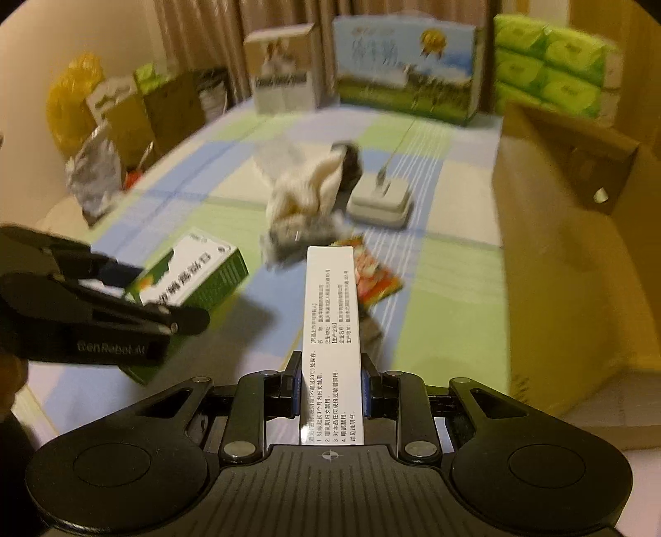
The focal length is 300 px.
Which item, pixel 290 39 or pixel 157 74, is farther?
pixel 157 74

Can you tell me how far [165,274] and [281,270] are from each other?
11.7 centimetres

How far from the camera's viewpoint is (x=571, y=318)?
11.8cm

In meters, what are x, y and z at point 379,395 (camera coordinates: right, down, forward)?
(0.017, 0.035, 0.095)

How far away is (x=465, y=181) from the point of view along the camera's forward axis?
14.54 inches

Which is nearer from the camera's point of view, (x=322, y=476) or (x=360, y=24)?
(x=322, y=476)

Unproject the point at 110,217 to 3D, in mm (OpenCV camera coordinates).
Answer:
(-357, -114, 408)

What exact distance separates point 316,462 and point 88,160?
1.293 meters

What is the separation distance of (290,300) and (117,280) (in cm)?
14.6

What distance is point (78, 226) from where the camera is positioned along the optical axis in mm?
951

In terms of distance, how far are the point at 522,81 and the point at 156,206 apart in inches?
27.82

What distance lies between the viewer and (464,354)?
21.9cm

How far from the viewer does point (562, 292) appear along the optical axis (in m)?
0.134

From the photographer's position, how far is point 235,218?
0.357 meters

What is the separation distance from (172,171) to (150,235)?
0.179m

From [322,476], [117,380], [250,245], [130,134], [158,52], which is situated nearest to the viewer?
[322,476]

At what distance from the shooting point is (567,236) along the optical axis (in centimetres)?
13.1

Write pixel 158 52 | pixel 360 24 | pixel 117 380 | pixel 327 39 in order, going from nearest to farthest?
pixel 117 380 → pixel 360 24 → pixel 327 39 → pixel 158 52

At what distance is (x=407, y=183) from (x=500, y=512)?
0.328 m

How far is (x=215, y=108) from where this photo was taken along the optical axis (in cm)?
132.1

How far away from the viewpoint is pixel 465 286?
0.862 ft

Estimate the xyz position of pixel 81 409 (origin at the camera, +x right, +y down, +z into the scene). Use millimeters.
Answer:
(-229, 114, 201)

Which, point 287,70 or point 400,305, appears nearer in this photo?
point 400,305
